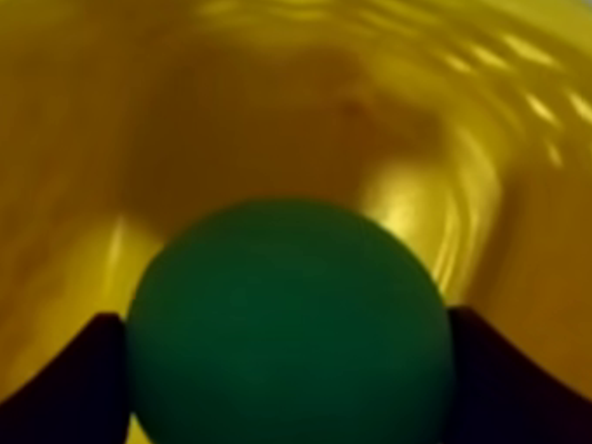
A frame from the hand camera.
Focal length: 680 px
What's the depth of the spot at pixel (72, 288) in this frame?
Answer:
0.211 meters
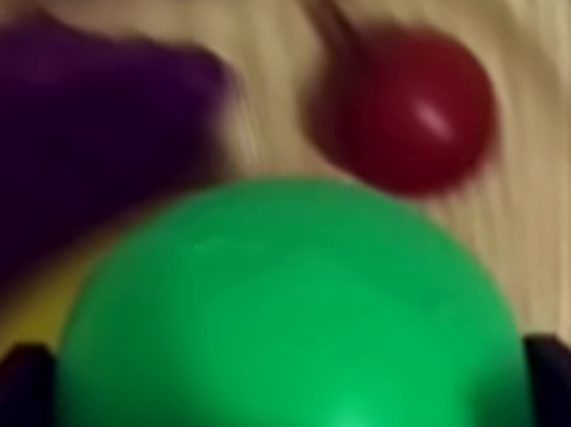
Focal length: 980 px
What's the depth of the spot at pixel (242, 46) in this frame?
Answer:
0.302 meters
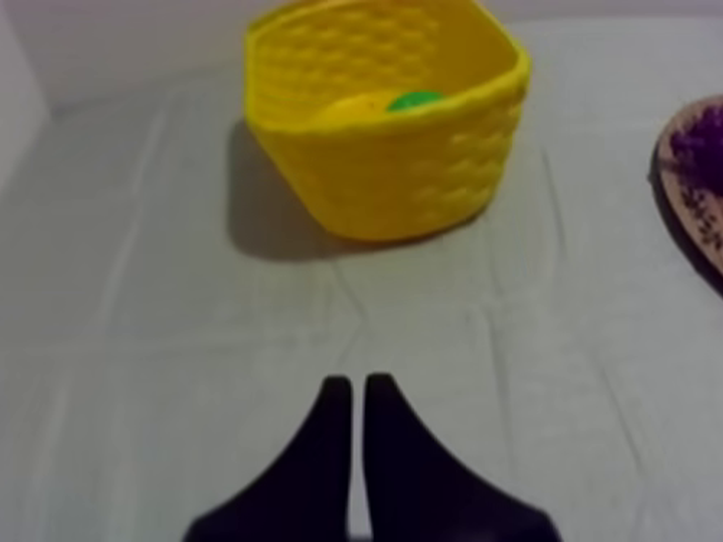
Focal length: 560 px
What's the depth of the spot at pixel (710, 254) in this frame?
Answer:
0.331 meters
